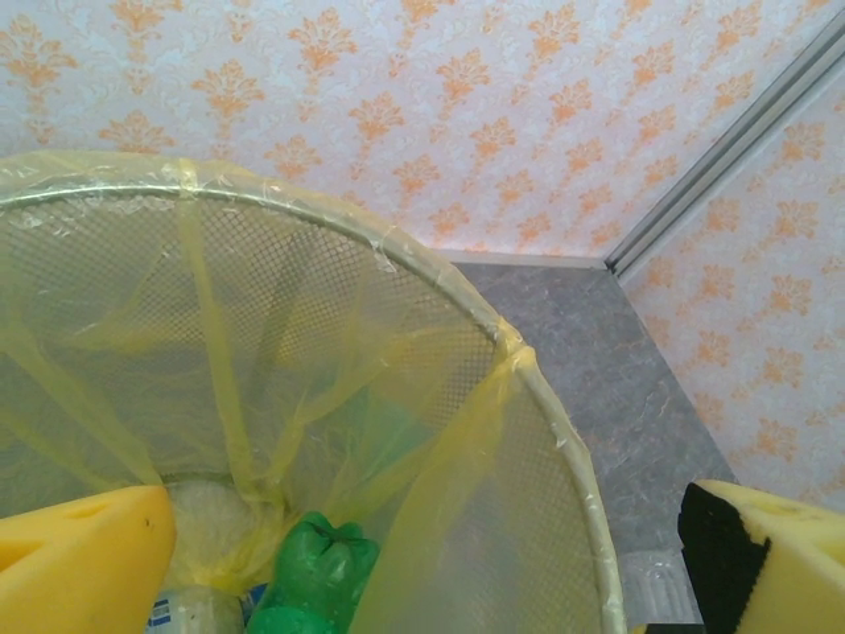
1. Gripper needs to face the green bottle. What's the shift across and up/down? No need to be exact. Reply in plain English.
The end effector points straight at the green bottle after shifting 6 centimeters left and 19 centimeters down.
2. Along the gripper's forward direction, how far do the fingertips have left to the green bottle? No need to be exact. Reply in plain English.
The forward offset of the green bottle from the gripper's fingertips along the tool axis is 14 centimeters.
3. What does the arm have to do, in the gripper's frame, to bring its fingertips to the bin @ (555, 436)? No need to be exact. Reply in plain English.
The TCP reaches the bin @ (555, 436) after a tool-frame translation of 5 centimeters right, 6 centimeters down and 9 centimeters forward.
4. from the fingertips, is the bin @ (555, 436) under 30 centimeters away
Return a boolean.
True
